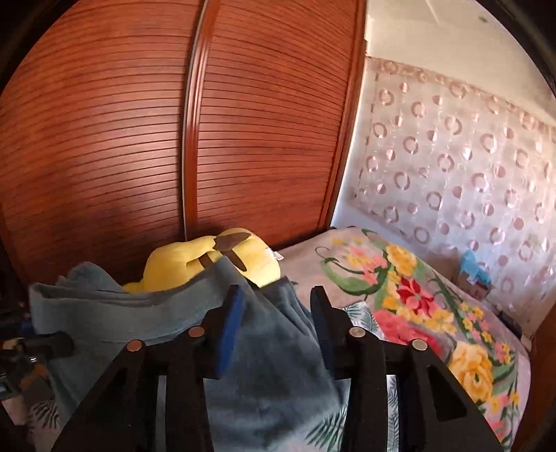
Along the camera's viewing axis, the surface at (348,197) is 2.08 m out.
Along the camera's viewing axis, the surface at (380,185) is 1.77 m out.
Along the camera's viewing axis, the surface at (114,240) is 0.50 m out.
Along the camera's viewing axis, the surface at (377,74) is 1.41 m out.
